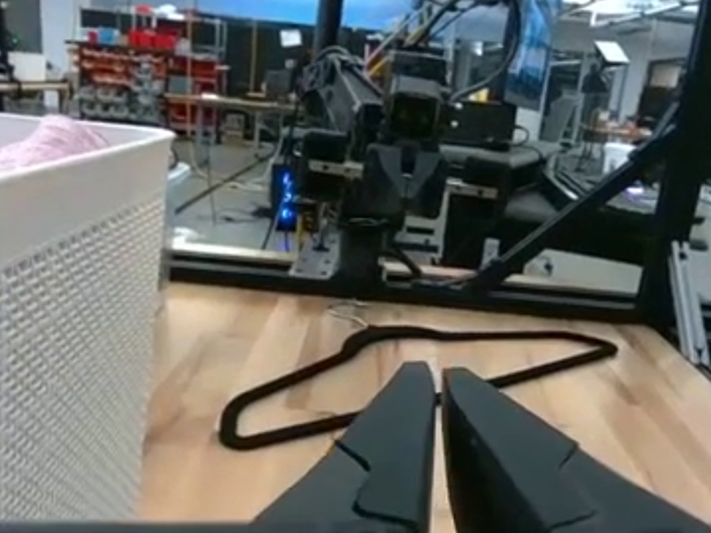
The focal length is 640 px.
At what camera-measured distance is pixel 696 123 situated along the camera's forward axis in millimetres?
706

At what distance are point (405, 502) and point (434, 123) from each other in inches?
21.44

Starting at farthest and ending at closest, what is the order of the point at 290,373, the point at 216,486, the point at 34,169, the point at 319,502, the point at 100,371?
1. the point at 290,373
2. the point at 216,486
3. the point at 100,371
4. the point at 34,169
5. the point at 319,502

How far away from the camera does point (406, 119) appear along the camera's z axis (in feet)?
1.880

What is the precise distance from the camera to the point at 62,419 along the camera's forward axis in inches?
9.25

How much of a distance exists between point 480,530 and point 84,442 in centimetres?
22.0

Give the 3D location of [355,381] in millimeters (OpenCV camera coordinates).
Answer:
(0, 102, 568)

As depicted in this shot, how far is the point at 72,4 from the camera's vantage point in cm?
413.0

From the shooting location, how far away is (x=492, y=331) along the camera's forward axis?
705 millimetres

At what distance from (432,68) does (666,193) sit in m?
0.353

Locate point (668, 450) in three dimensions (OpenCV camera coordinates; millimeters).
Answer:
(250, 147, 499)

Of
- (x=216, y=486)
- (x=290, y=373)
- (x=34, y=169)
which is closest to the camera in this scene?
(x=34, y=169)

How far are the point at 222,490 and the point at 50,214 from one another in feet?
0.836

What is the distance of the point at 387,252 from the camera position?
759mm

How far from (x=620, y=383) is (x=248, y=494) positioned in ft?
1.269

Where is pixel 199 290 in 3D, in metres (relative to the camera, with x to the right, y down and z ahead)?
(-0.179, 0.028, 0.744)

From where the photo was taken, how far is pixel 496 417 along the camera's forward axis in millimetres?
83

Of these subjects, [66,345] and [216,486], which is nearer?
[66,345]

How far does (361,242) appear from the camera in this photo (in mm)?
748

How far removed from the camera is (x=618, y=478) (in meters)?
0.065

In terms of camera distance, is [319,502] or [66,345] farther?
[66,345]

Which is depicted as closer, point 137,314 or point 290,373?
point 137,314

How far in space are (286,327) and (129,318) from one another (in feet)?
1.248
